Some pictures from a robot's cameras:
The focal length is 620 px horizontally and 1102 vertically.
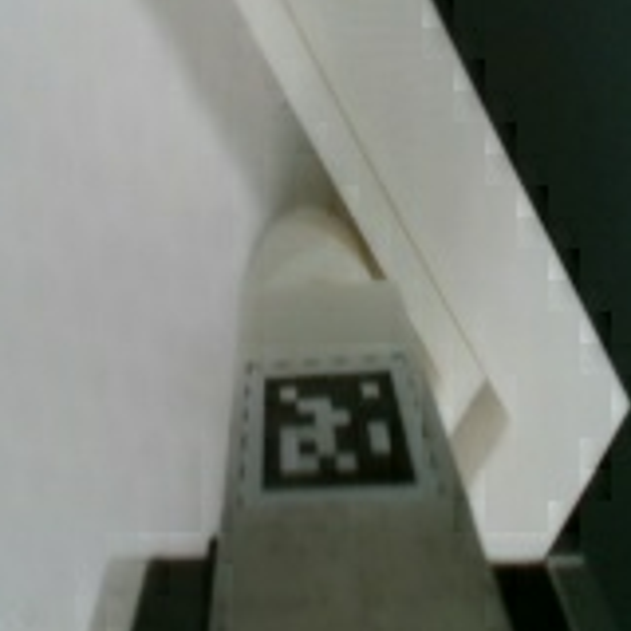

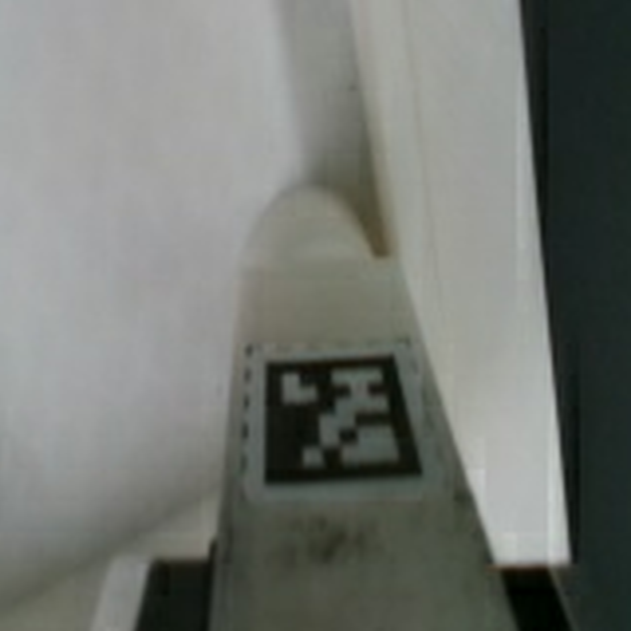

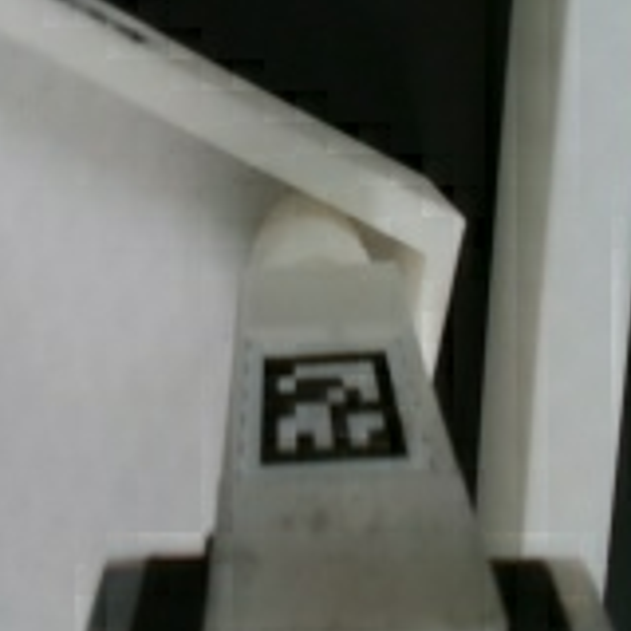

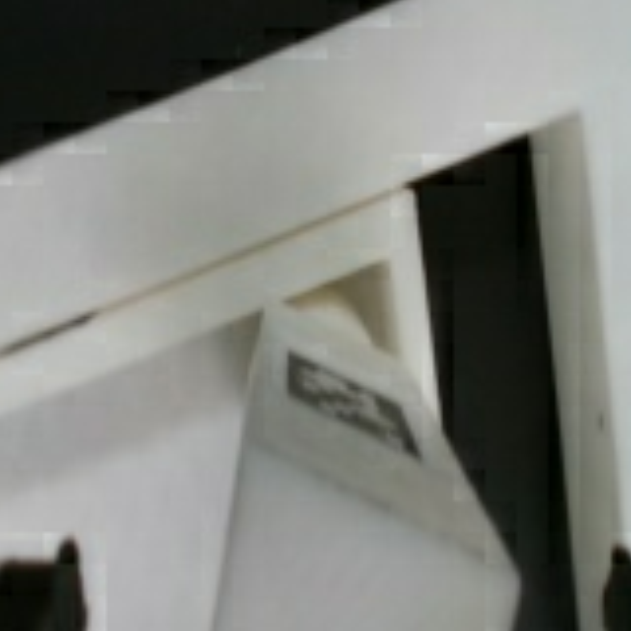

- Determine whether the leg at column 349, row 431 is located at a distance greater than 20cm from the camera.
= No
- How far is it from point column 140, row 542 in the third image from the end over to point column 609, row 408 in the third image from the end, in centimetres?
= 12.1
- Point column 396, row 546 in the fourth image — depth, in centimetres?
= 6.8
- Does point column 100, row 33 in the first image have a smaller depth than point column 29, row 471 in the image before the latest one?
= Yes
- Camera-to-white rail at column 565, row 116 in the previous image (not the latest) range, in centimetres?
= 12.8
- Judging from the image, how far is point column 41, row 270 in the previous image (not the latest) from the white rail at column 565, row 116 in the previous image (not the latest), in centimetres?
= 12.3
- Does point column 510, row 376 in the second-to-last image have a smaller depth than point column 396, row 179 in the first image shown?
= No
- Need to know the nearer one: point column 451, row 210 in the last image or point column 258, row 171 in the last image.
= point column 258, row 171 in the last image
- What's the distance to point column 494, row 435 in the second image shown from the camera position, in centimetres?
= 12.9
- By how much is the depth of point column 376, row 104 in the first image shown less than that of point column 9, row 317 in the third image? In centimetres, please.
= 3.4
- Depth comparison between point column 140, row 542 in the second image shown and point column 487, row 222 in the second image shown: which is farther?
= point column 140, row 542 in the second image shown
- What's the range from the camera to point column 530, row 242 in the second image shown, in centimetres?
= 12.1
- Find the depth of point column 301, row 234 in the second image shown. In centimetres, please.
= 12.5
